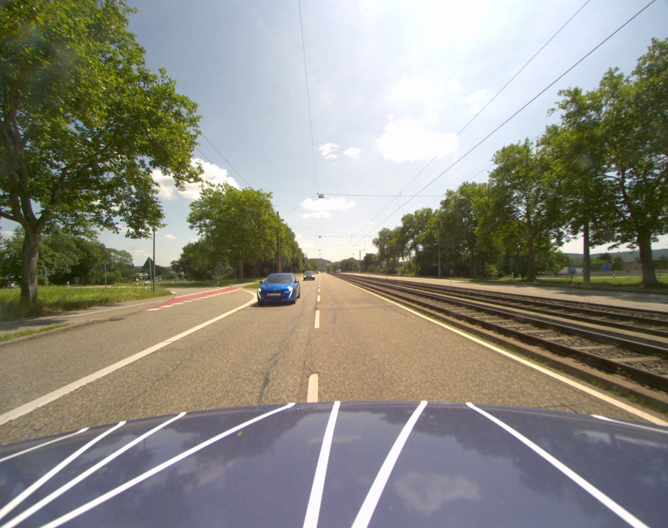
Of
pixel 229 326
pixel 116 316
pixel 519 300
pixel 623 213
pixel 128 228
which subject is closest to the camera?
pixel 229 326

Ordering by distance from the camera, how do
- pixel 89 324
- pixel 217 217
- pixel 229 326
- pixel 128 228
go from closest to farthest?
1. pixel 229 326
2. pixel 89 324
3. pixel 128 228
4. pixel 217 217

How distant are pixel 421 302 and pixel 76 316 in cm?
1560

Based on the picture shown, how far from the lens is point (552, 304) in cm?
1069

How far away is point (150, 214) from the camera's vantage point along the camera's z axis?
1550 cm

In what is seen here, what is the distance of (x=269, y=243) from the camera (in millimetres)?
40479

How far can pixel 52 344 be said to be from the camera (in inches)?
258

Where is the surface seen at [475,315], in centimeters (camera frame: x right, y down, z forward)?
(538, 196, 958)

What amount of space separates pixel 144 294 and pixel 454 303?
21.1 metres

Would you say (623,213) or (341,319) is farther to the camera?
(623,213)

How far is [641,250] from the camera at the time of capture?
63.1ft

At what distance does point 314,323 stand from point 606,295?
66.4 feet

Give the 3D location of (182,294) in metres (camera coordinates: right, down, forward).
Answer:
(-12.26, 2.46, 20.85)

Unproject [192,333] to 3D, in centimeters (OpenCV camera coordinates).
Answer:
(-393, 194, 716)

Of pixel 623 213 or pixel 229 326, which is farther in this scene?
pixel 623 213

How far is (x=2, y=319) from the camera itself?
9173mm

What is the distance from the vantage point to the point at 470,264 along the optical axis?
4976 cm

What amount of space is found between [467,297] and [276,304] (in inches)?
449

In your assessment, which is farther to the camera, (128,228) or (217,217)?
(217,217)

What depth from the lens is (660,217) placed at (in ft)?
58.0

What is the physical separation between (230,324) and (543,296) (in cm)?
1764

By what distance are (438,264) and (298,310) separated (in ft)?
179

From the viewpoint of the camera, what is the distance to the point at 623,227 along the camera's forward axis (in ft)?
58.2
